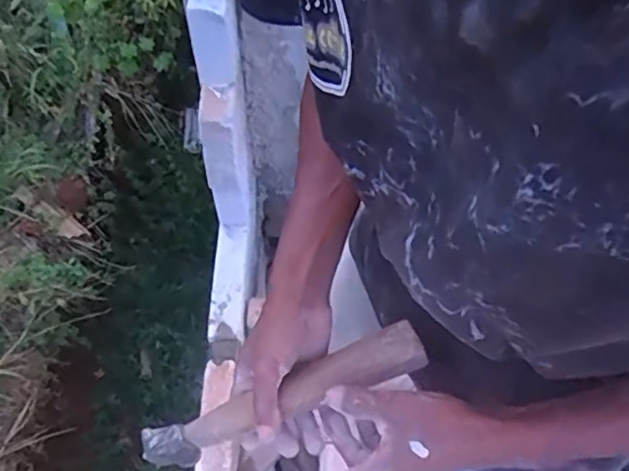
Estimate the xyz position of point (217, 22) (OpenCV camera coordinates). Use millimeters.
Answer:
(-192, -423, 1202)

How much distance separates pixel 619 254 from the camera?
23.9 cm

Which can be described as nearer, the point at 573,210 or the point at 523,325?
the point at 573,210

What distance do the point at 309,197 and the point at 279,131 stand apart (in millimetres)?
1172

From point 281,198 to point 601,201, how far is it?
1758 millimetres

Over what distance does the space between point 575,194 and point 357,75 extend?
0.460 feet

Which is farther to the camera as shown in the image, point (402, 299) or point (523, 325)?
point (402, 299)

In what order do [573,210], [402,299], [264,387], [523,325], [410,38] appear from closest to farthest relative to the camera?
[573,210], [410,38], [523,325], [264,387], [402,299]

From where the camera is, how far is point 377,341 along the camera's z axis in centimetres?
52.5

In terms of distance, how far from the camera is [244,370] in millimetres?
543

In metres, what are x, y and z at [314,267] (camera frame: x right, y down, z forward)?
(0.000, 0.027, 0.515)

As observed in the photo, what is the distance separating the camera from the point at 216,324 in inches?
58.13

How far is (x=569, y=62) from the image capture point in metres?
0.195

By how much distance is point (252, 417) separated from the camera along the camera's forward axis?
1.747 ft

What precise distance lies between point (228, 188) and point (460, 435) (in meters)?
1.086

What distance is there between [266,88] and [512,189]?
4.382 feet

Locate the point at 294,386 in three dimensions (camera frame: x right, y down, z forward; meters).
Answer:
(-0.017, 0.128, 0.519)

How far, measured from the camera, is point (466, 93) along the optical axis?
0.813ft

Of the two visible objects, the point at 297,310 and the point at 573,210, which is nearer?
the point at 573,210

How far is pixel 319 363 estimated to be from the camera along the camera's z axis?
0.527 m

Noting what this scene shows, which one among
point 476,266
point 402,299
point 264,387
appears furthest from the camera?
point 402,299

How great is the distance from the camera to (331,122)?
0.411 meters
